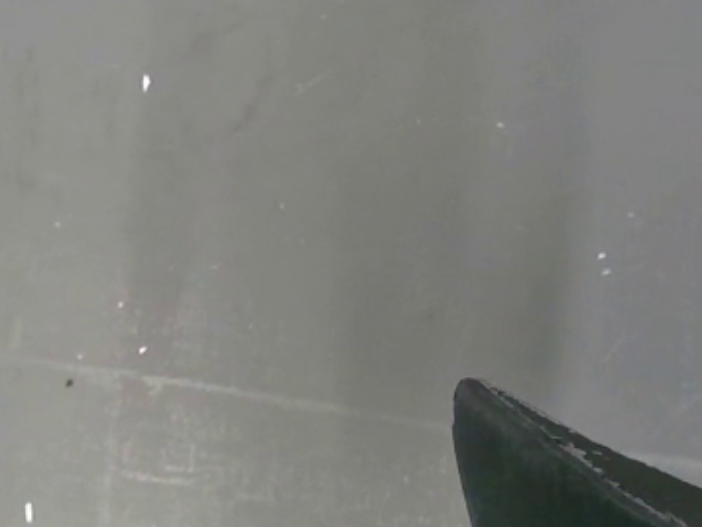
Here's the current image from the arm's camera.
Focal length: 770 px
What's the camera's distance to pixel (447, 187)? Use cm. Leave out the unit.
26.9
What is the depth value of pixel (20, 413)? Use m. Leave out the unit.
0.311
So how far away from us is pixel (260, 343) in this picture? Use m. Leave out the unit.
0.284
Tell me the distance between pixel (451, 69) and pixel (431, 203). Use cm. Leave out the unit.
4.6
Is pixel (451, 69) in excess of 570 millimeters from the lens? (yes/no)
no
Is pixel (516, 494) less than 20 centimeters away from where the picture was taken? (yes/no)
yes
